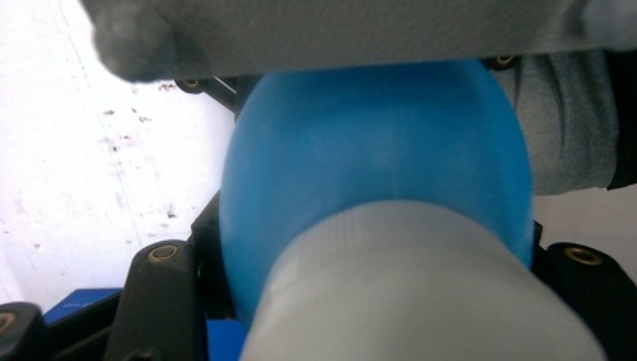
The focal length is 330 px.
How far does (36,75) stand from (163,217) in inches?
6.10

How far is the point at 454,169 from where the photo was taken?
0.242 ft

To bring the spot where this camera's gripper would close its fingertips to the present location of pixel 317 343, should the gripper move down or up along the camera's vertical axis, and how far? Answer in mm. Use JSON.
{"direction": "down", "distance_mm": 17}

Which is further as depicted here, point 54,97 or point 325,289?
point 54,97

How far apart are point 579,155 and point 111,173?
0.476 metres

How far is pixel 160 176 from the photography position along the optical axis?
0.292 metres

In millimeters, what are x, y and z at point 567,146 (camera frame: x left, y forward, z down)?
(-270, 352, -37)

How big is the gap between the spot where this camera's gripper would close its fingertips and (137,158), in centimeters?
24.5

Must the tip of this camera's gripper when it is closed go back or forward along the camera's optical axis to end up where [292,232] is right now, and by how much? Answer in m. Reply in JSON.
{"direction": "back", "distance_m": 0.037}

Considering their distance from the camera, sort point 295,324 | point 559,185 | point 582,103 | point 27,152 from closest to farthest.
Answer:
1. point 295,324
2. point 27,152
3. point 582,103
4. point 559,185

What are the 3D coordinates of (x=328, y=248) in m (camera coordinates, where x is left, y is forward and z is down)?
(-0.002, 0.063, 0.013)

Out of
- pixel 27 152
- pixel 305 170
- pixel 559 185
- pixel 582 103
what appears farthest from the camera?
pixel 559 185

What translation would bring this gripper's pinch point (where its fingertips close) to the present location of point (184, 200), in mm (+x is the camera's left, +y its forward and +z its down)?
(133, 185, 11)

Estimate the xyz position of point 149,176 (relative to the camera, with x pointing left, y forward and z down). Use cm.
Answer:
(15.3, 29.3, -0.4)

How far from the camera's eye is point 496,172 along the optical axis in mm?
76

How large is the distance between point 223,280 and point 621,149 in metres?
0.427

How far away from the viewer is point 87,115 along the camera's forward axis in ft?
0.913

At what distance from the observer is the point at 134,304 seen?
0.072 m

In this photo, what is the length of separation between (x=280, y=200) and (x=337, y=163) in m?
0.016

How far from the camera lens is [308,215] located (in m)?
0.075

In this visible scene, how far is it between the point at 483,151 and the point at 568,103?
359mm

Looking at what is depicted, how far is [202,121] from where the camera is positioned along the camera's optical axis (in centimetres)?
27.2

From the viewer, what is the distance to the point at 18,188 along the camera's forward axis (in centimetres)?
30.8

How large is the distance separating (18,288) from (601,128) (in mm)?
642

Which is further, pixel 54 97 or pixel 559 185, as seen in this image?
pixel 559 185

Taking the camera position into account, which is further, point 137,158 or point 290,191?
point 137,158

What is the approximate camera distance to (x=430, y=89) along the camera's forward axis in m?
0.075
